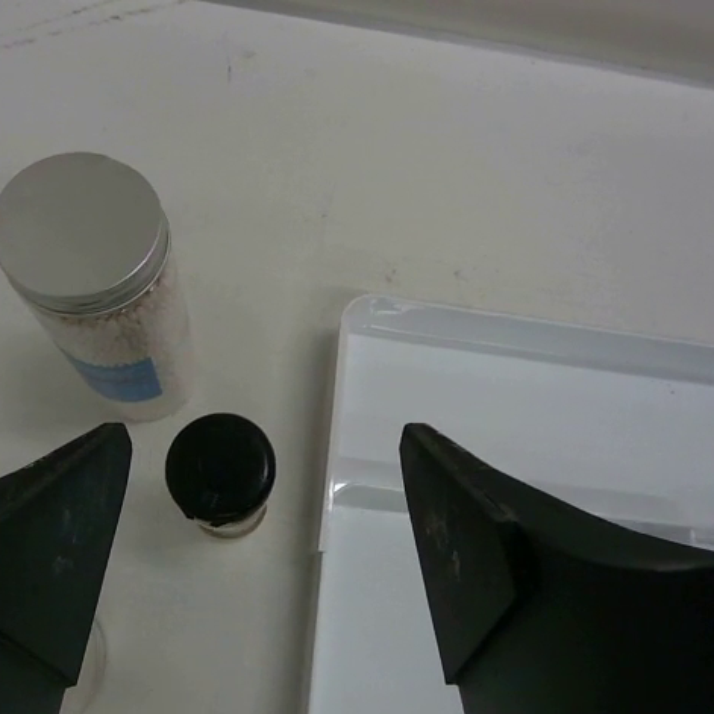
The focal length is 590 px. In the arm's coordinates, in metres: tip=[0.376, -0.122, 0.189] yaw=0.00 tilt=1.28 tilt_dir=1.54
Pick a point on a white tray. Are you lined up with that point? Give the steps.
White tray: pixel (535, 397)
Where the gripper would land if lowered vertically: (249, 494)
Gap right in the picture ≈ 0.170 m
Gap up in the picture ≈ 0.077 m
Picture right, in the arm's axes = (cos(yaw), sin(yaw)) = (cos(0.00), sin(0.00)) = (1.000, 0.000)
Picture up, in the arm's axes = (-sin(yaw), cos(yaw)) = (0.000, 1.000)
Move = gap right * picture right + gap up * picture up = 0.170 * (1.000, 0.000) + 0.077 * (0.000, 1.000) = (0.170, 0.077) m
New position = tip + move = (0.376, -0.122) + (0.170, 0.077) = (0.546, -0.045) m
Length of the move = sqrt(0.170^2 + 0.077^2) = 0.187 m
Lined up (within 0.02 m)? 0.187 >= 0.02, so no
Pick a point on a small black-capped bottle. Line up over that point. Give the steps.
Small black-capped bottle: pixel (220, 472)
Where the gripper would land if lowered vertically: (249, 494)
Gap right in the picture ≈ -0.011 m
Gap up in the picture ≈ 0.008 m
Picture right, in the arm's axes = (cos(yaw), sin(yaw)) = (cos(0.00), sin(0.00)) = (1.000, 0.000)
Picture up, in the arm's axes = (-sin(yaw), cos(yaw)) = (0.000, 1.000)
Move = gap right * picture right + gap up * picture up = -0.011 * (1.000, 0.000) + 0.008 * (0.000, 1.000) = (-0.011, 0.008) m
New position = tip + move = (0.376, -0.122) + (-0.011, 0.008) = (0.365, -0.114) m
Length of the move = sqrt((-0.011)^2 + 0.008^2) = 0.014 m
Already lined up (within 0.02 m)? 0.014 < 0.02, so yes
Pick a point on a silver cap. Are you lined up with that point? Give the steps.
Silver cap: pixel (82, 244)
Where the gripper would land if lowered vertically: (249, 494)
Gap right in the picture ≈ -0.059 m
Gap up in the picture ≈ 0.073 m
Picture right, in the arm's axes = (cos(yaw), sin(yaw)) = (cos(0.00), sin(0.00)) = (1.000, 0.000)
Picture up, in the arm's axes = (-sin(yaw), cos(yaw)) = (0.000, 1.000)
Move = gap right * picture right + gap up * picture up = -0.059 * (1.000, 0.000) + 0.073 * (0.000, 1.000) = (-0.059, 0.073) m
New position = tip + move = (0.376, -0.122) + (-0.059, 0.073) = (0.317, -0.049) m
Length of the move = sqrt((-0.059)^2 + 0.073^2) = 0.094 m
Lined up (within 0.02 m)? 0.094 >= 0.02, so no
